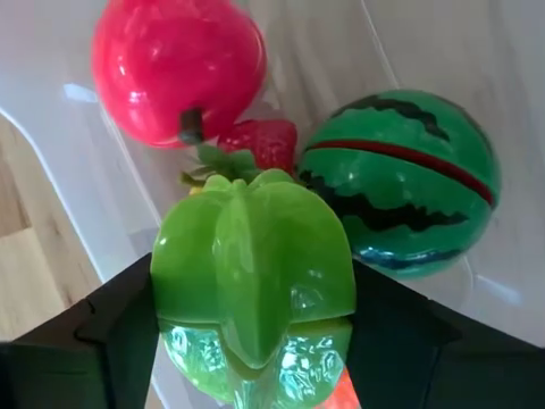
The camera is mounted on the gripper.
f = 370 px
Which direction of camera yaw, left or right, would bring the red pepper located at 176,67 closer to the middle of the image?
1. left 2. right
1
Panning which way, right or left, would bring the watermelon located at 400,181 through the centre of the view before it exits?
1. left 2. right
2
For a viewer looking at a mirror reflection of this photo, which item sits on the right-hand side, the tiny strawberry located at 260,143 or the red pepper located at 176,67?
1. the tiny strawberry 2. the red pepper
2
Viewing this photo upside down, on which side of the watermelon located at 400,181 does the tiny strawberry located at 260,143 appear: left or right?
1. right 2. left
1
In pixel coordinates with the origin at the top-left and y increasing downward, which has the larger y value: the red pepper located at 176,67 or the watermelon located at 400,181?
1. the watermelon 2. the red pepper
1
